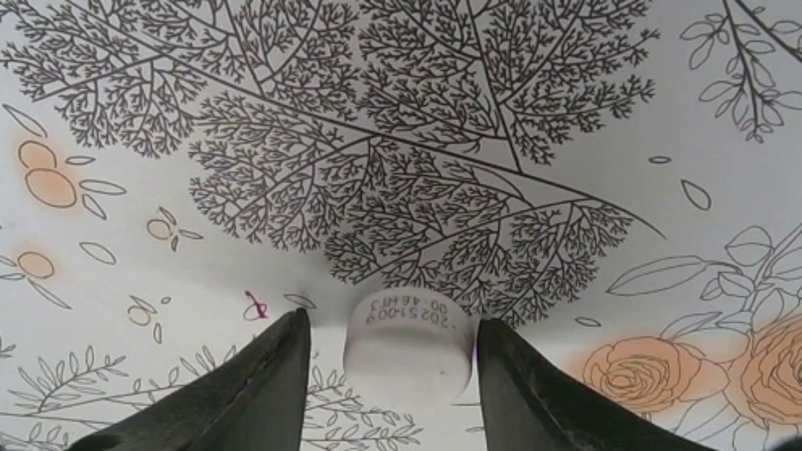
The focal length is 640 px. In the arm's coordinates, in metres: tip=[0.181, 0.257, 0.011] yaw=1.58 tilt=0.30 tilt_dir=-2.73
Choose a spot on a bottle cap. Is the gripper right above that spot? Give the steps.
Bottle cap: at (408, 340)
Going straight down, the gripper lands at: (391, 328)
Gap right in the image ≈ 0.005 m
Gap up in the image ≈ 0.006 m
Image right, in the arm's axes = (cos(yaw), sin(yaw)) = (cos(1.58), sin(1.58)) = (-0.009, 1.000)
Image up, in the arm's axes = (-sin(yaw), cos(yaw)) = (-1.000, -0.009)
Move = gap right × image right + gap up × image up = 0.005 × (-0.009, 1.000) + 0.006 × (-1.000, -0.009) = (-0.006, 0.005) m
New position = tip + move = (0.181, 0.257) + (-0.006, 0.005) = (0.175, 0.262) m
Length of the move = √((-0.006)² + 0.005²) = 0.008 m
Lined up (within 0.02 m)? 0.008 < 0.02, so yes
